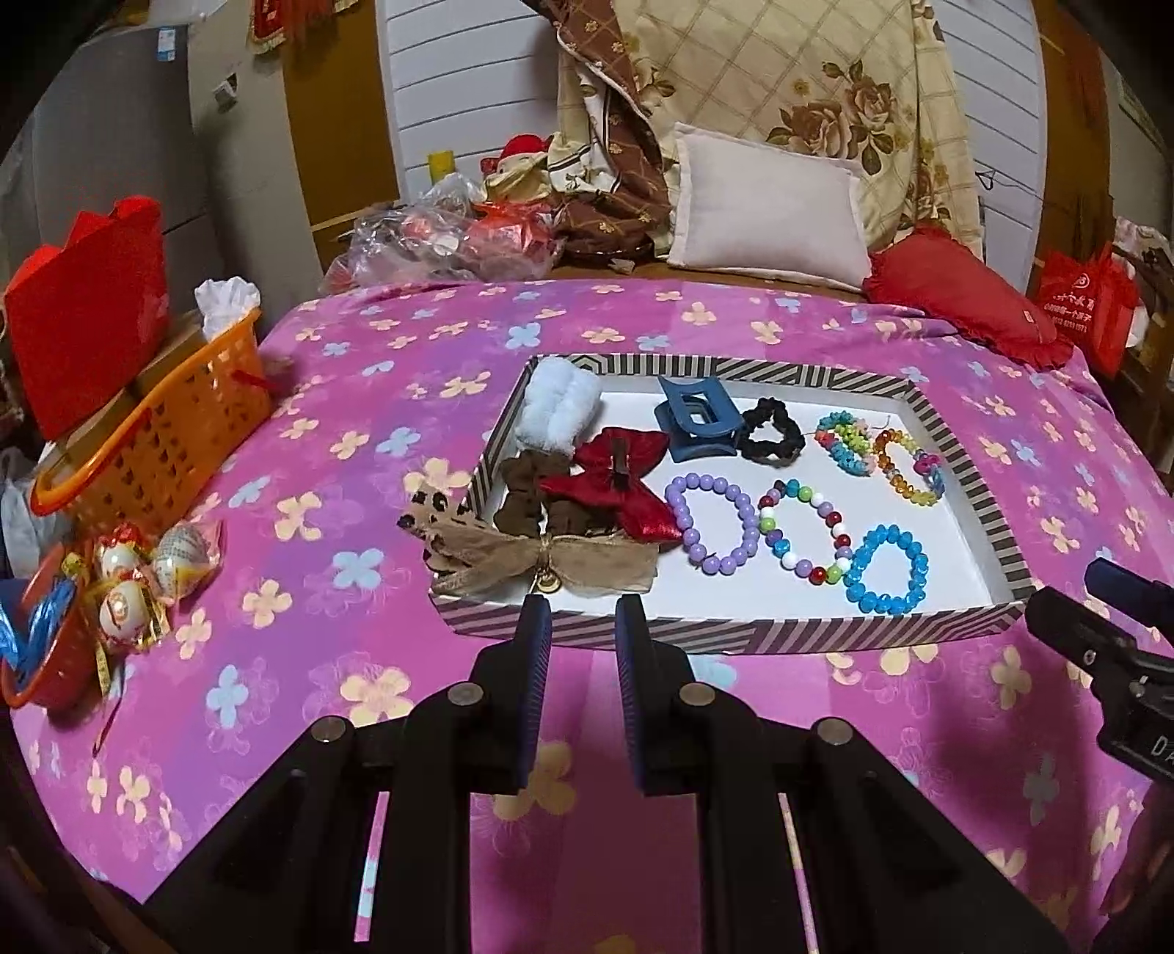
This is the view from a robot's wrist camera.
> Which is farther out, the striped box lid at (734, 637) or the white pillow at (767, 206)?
white pillow
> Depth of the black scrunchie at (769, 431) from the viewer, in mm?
318
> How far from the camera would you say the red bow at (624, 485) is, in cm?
24.6
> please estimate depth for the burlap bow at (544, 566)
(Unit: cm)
22.1
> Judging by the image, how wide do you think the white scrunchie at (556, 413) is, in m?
0.050
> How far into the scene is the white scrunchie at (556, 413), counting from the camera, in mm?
290
